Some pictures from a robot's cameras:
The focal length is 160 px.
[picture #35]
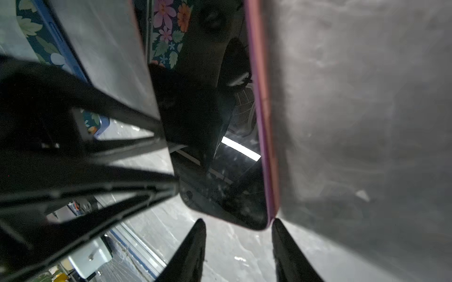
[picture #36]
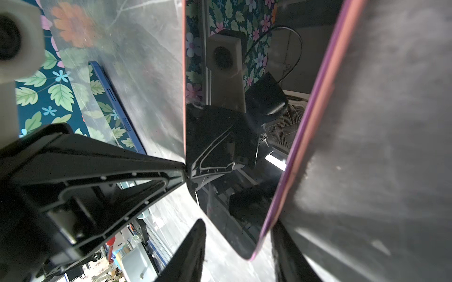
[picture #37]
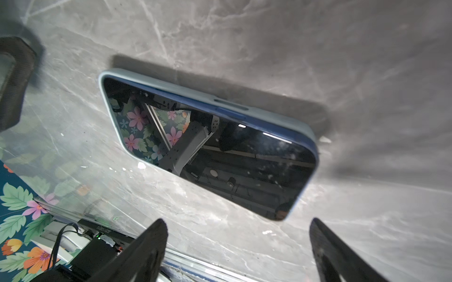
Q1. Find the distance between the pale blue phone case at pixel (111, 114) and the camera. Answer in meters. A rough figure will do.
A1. 0.12 metres

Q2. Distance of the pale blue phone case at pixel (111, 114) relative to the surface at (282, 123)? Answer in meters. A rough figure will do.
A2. 0.12 metres

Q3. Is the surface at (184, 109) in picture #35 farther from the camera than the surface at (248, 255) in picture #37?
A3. no

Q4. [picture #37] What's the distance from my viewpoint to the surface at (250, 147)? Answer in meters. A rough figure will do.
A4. 0.10 metres

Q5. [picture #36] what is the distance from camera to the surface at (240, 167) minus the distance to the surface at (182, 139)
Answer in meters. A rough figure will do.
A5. -0.04 metres

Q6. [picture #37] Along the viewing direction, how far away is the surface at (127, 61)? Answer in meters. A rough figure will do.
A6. 0.11 metres

